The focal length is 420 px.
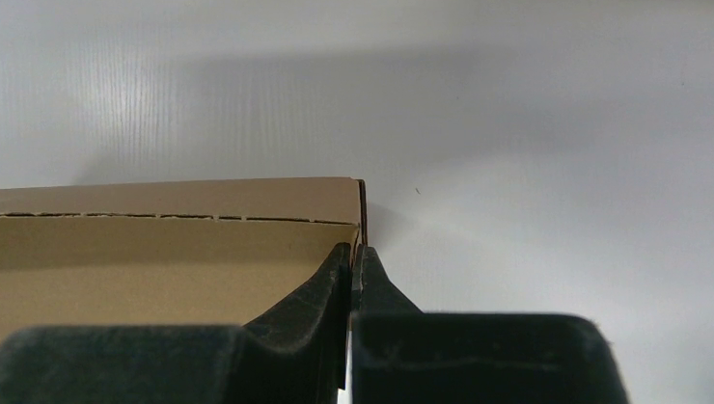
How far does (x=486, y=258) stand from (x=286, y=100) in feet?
0.698

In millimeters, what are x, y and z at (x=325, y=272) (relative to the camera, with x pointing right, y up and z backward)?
(-9, -19, -115)

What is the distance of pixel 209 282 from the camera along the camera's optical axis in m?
0.175

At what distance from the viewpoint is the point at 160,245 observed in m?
0.170

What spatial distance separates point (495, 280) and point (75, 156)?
362 millimetres

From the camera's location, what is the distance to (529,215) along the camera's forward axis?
0.346 meters

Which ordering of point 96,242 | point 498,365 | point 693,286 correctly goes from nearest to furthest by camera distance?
point 498,365 < point 96,242 < point 693,286

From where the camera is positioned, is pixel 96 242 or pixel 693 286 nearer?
pixel 96 242

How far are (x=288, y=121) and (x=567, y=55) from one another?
0.242 meters

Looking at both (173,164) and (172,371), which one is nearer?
(172,371)

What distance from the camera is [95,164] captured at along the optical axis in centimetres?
35.0

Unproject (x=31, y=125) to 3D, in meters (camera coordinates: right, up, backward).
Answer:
(-0.268, 0.063, -0.351)

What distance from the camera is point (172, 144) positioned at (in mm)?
350

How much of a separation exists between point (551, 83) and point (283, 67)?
0.226 m

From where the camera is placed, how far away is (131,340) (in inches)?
1.36

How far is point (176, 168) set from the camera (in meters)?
0.349

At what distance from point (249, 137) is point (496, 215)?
216mm

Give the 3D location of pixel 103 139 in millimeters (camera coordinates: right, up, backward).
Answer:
(-209, 52, -350)

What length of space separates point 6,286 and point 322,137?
0.740 feet

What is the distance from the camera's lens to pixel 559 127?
34.7 cm

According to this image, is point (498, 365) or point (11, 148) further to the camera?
point (11, 148)

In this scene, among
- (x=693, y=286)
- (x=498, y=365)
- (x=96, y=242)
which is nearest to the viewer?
(x=498, y=365)

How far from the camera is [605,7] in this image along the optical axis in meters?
0.348
